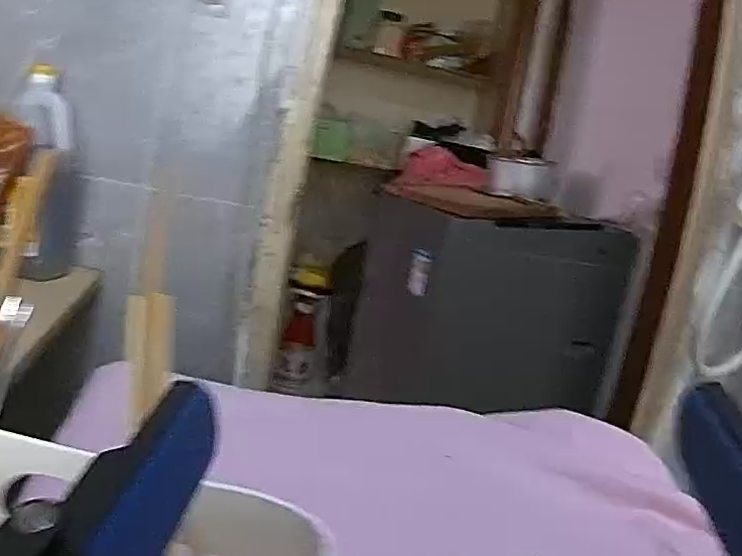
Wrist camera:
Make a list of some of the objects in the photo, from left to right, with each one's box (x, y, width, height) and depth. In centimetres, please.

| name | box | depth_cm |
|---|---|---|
| clear plastic jug | [12, 63, 69, 217] | 61.3 |
| gray refrigerator | [334, 193, 303, 221] | 130.3 |

